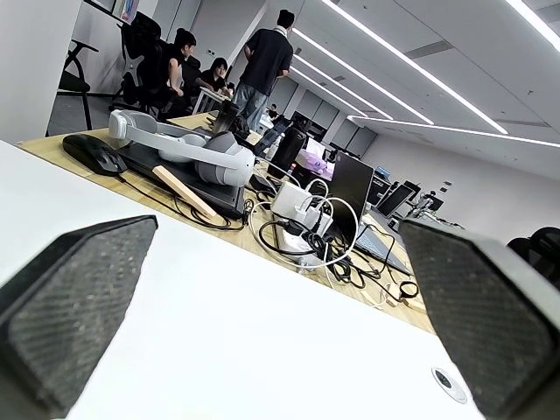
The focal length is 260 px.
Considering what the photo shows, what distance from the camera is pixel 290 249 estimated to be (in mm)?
521

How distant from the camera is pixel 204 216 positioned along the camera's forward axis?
1.592ft

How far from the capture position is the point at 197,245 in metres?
0.392

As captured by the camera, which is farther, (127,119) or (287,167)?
(287,167)

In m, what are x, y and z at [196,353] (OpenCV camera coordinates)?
(-0.075, 0.125, 0.242)

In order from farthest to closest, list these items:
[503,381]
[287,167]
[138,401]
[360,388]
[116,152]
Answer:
[287,167] > [116,152] > [360,388] > [138,401] > [503,381]

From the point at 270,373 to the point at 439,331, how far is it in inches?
9.16

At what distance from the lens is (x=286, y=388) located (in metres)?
0.258

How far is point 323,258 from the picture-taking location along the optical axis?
52.4cm

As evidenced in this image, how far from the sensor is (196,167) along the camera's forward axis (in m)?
0.550

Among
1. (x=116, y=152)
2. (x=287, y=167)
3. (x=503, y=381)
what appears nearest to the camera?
(x=503, y=381)

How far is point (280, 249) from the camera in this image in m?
0.523

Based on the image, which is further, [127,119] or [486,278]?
[127,119]

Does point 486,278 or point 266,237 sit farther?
point 266,237

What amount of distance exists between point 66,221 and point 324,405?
340mm

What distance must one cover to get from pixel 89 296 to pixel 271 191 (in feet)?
2.550

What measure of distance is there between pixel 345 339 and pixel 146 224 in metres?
0.366

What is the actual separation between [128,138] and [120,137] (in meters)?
0.014

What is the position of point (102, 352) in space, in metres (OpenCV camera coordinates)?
(-0.045, 0.035, 0.069)

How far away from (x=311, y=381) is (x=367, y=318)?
21.6 centimetres

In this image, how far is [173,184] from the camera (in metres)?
0.474

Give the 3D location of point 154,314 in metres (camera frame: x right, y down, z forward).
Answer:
(-0.119, 0.093, 0.254)

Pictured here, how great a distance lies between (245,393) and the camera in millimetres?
232
